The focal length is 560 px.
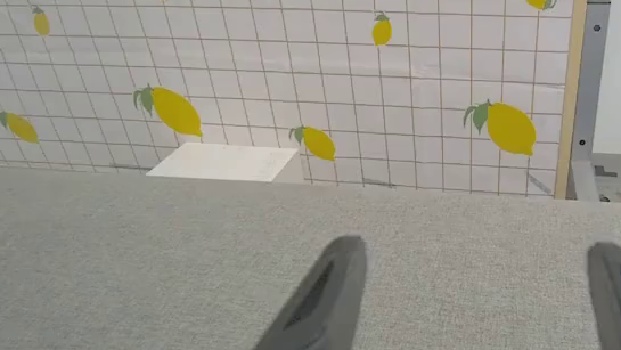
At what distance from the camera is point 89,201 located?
483 mm

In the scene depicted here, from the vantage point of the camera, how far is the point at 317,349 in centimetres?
8.3

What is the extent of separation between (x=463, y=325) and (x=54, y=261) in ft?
0.87

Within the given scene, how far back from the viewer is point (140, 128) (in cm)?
112.5

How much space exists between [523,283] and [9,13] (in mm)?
1050

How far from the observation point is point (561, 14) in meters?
0.75

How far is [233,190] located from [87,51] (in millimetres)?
713

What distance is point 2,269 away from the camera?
403mm

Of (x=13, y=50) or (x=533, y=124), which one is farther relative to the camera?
(x=13, y=50)

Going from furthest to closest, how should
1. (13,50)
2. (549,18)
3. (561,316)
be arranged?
(13,50), (549,18), (561,316)

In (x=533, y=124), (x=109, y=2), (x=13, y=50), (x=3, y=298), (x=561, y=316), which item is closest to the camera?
(x=561, y=316)

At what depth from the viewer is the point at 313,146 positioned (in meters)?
1.01

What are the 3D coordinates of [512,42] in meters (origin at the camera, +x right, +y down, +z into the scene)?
(0.295, -0.197, 0.797)

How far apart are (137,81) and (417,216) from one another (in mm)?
786

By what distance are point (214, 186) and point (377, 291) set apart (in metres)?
0.20

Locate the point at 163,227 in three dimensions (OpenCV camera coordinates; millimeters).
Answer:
(-98, 38, 427)

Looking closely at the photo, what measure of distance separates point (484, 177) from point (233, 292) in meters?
0.67

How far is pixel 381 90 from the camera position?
915mm

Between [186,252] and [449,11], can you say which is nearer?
[186,252]

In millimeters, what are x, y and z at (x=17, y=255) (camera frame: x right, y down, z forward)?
(-184, 54, 416)

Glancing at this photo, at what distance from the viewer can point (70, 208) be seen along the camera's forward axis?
1.571 ft

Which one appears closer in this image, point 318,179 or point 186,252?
point 186,252

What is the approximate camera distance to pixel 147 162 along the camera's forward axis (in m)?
1.13
